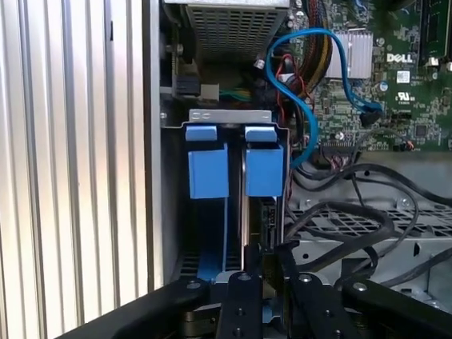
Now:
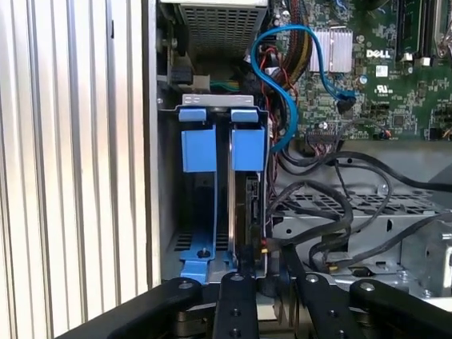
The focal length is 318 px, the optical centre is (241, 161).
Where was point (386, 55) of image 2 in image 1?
[408, 59]
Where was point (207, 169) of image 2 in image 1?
[217, 195]
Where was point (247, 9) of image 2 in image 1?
[265, 11]
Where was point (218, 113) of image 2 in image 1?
[228, 128]
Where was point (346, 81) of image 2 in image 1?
[364, 87]
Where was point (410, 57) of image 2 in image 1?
[435, 62]
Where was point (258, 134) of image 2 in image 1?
[275, 155]
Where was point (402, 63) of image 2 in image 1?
[426, 68]
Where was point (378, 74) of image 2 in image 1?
[399, 80]
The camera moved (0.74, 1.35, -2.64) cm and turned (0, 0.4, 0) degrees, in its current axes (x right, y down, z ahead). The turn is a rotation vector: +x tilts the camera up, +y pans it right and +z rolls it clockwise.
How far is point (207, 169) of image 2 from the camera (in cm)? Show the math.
Match in image 1: (217, 195)
Lens distortion: small
With the camera's turn undone = (217, 195) rotated by (0, -0.4, 0) degrees = (215, 195)
Shift in y = 195 - 169 = 26 px
Pixels from centre = 195 - 161 = 34 px
Depth = (focal length * move down - pixels from centre * move ahead) / shift = (318 * 1.35 - 34 * (-2.64)) / 26 = (429.3 - (-89.76)) / 26 = 519.06 / 26 = 20.0 cm
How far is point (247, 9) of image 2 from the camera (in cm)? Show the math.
Match in image 1: (265, 11)
Lens distortion: small
With the camera's turn undone = (265, 11) rotated by (0, -0.4, 0) degrees = (263, 11)
Shift in x = 263 - 247 = 16 px
Pixels from centre = 263 - 241 = 22 px
Depth = (focal length * move right - pixels from centre * move ahead) / shift = (318 * 0.74 - 22 * (-2.64)) / 16 = (235.32 - (-58.08)) / 16 = 293.4 / 16 = 18.3 cm
